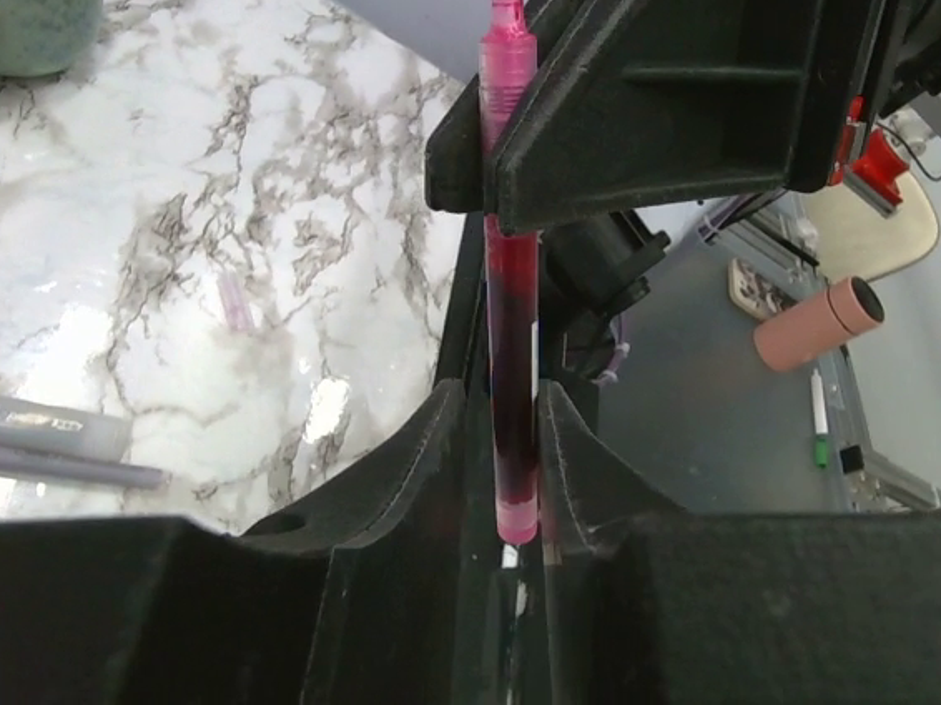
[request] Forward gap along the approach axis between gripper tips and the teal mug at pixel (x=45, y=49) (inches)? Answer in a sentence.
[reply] Along the gripper's pointing direction, the teal mug at pixel (x=45, y=49) lies ahead of the fingertips by 11.3 inches.
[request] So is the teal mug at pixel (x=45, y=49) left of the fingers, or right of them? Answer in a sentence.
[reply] From the hand's current position, the teal mug at pixel (x=45, y=49) is to the left.
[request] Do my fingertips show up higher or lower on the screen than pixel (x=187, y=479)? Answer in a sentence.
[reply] The fingertips are higher in the 2D image.
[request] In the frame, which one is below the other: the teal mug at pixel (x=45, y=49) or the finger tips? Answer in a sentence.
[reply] In the frame, the finger tips are below the teal mug at pixel (x=45, y=49).
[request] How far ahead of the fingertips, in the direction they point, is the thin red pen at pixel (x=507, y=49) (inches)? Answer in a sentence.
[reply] Along the gripper's pointing direction, the thin red pen at pixel (x=507, y=49) lies ahead of the fingertips by 0.7 inches.
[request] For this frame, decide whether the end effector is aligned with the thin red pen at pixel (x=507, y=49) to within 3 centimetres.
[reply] No.
